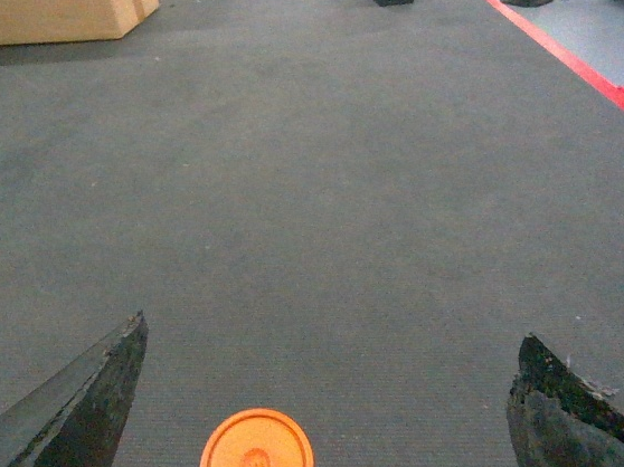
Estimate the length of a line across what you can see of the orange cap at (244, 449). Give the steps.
True size: about 4.2 cm
Edge pixels: (204, 449), (311, 449)
Size in pixels = 311 - 204 = 107 px
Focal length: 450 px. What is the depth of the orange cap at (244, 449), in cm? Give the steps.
Depth = focal length * true size / size in pixels = 450 * 4.2 / 107 = 17.7 cm
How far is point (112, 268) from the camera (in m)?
0.39
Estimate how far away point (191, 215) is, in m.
0.44
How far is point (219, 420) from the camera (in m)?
0.27
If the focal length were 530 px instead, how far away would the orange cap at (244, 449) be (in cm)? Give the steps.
Depth = focal length * true size / size in pixels = 530 * 4.2 / 107 = 20.8 cm
